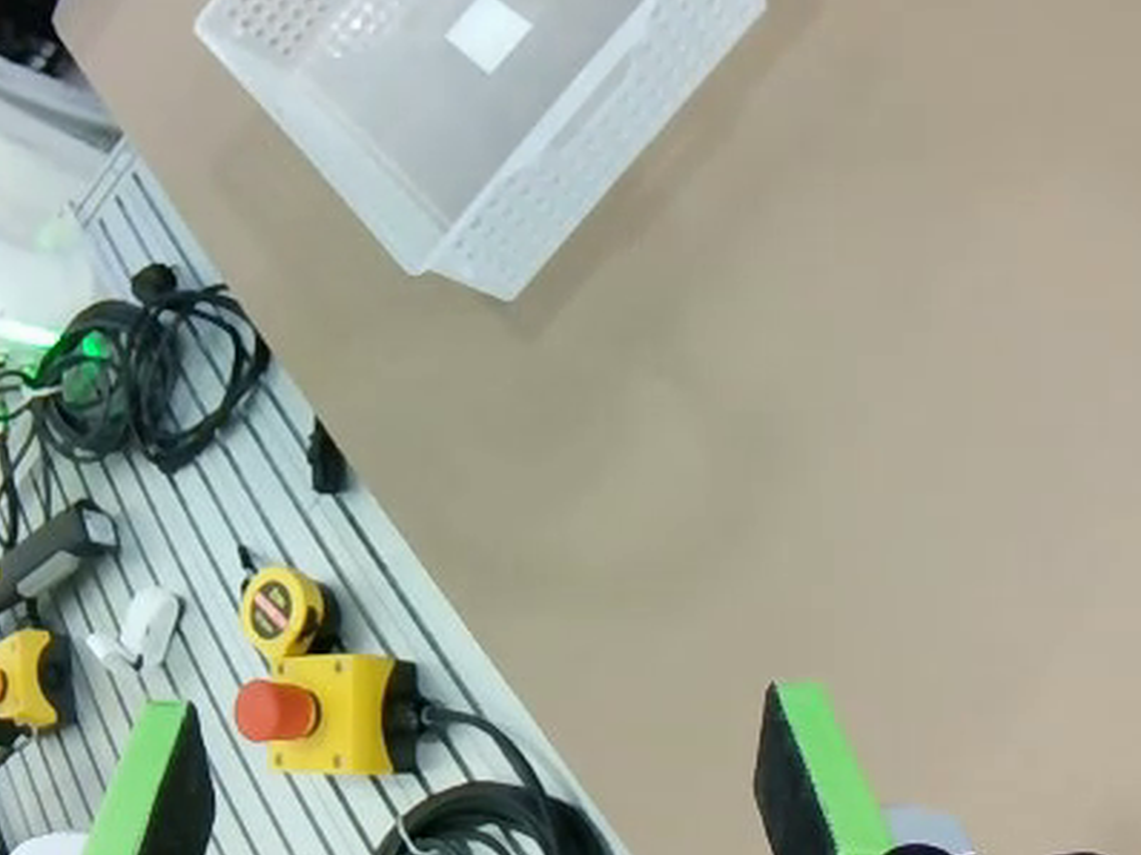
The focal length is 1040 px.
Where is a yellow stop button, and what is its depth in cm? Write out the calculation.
Position in the image: (311, 704)
Edge pixels: (236, 714), (417, 714)
Size in the image = 417 - 236 = 181 px
Real size ≈ 11.0 cm
Distance from the camera = focal length * real size / size in the image = 1040 * 11.0 / 181 = 63.2 cm
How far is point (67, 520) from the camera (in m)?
0.838
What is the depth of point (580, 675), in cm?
43.5
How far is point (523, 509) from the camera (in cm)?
47.1
